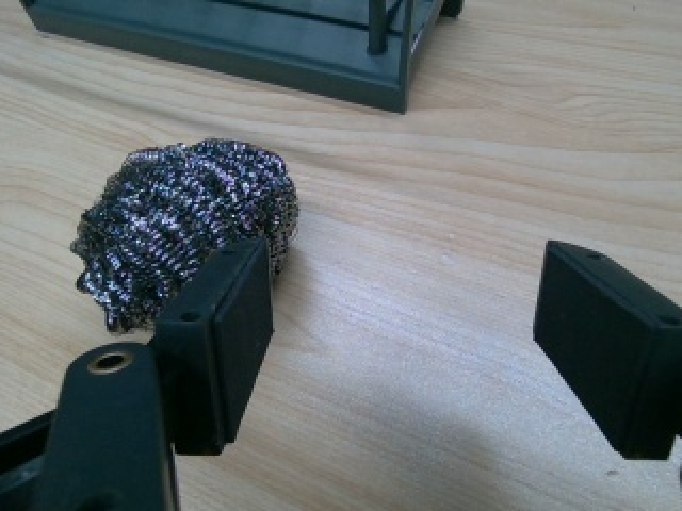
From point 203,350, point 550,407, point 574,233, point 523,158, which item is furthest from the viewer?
point 523,158

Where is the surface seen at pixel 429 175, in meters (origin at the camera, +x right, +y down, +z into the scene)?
(0.036, -0.032, 0.184)

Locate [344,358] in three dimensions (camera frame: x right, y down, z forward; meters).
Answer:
(0.001, 0.032, 0.142)

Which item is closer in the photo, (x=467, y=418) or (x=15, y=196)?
(x=467, y=418)

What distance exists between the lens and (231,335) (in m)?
0.077

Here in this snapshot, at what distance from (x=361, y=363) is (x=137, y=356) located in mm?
83

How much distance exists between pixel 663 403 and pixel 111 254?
0.130 meters

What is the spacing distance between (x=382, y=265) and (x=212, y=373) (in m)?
0.097

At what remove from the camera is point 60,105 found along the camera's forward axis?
233 mm

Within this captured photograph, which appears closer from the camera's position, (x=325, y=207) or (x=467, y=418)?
(x=467, y=418)

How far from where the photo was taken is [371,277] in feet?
0.518

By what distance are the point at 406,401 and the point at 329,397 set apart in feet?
0.073

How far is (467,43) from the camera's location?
0.239m

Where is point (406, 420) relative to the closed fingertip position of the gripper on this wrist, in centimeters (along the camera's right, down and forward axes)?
(0.3, 4.0, 1.7)

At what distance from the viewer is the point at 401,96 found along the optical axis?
20.1 cm

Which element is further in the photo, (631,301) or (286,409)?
(286,409)

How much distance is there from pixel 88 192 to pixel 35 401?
8.7 centimetres

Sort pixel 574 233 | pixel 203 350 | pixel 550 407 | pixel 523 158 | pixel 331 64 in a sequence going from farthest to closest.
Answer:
pixel 331 64 > pixel 523 158 > pixel 574 233 > pixel 550 407 > pixel 203 350

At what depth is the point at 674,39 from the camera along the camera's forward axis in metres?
0.230

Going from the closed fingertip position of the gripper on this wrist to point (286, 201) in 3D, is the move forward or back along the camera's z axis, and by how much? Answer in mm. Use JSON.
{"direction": "forward", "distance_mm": 24}

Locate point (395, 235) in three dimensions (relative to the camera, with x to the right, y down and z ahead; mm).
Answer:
(20, -7, 168)

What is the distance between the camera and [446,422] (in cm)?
12.8

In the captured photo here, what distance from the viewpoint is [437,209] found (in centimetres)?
17.3

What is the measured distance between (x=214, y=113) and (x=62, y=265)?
3.68 inches

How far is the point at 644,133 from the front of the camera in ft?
0.622

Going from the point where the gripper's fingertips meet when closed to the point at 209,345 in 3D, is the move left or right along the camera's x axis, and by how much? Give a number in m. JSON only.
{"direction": "left", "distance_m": 0.034}

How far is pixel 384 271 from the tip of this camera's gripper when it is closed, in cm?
4.7
